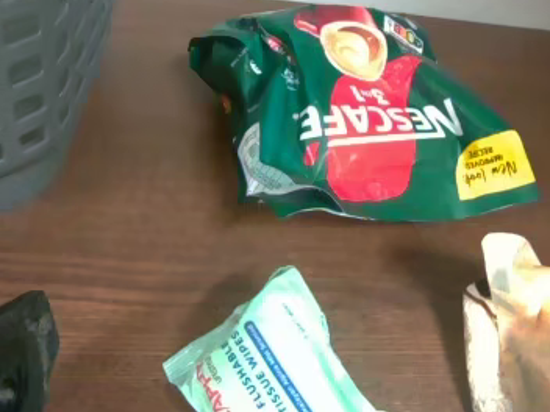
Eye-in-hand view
In a top-bottom mirrored copy of this photo, which side shows the green Nescafe bag at [358, 110], left or right?
A) left
B) right
B
On a mirror-reversed display of this view, which side of the pale green flushable wipes packet at [274, 361] would the beige pouch at [517, 320] show up on, left or right?
A) right
B) left
B
To crop this photo so the pale green flushable wipes packet at [274, 361] stays in but the beige pouch at [517, 320] is cut off, which side should I trim from, left or right?
A) right
B) left
A
